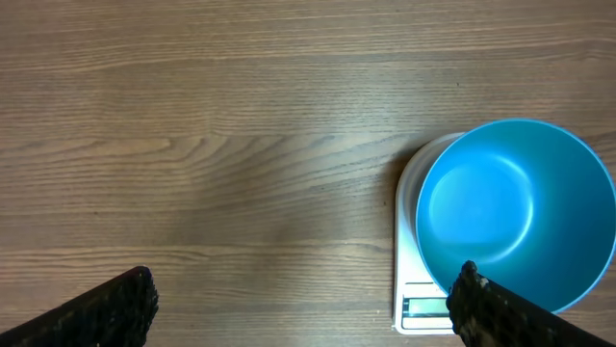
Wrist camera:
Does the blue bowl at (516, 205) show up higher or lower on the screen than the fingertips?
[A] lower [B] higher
B
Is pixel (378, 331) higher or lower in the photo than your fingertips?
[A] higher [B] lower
B
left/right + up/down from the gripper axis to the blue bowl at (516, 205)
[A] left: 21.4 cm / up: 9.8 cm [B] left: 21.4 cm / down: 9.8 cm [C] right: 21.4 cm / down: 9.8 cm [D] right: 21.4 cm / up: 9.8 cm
C
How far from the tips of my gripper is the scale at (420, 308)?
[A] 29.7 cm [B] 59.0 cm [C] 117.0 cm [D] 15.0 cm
A
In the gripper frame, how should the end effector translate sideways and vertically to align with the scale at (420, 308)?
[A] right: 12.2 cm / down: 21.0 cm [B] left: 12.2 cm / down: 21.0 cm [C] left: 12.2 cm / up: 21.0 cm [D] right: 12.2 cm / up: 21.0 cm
A
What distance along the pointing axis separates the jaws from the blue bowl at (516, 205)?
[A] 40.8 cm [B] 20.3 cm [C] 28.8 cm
B
